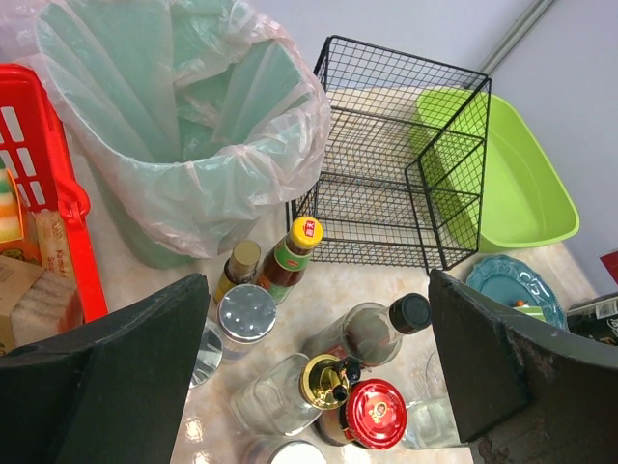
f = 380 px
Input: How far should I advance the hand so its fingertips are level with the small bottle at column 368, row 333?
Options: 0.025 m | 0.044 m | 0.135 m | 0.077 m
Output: 0.077 m
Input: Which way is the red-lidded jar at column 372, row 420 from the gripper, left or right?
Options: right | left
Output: right
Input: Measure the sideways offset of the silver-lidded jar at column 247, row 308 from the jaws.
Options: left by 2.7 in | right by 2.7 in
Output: left by 2.7 in
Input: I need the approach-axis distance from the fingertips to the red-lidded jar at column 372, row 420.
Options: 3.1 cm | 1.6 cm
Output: 1.6 cm
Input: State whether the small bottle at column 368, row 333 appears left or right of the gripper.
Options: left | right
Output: right
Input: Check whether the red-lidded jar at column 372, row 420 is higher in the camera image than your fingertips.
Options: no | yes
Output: no
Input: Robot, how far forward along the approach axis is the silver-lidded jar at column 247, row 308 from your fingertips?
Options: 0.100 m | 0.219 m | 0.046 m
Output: 0.100 m
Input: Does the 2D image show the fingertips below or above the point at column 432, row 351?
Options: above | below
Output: above
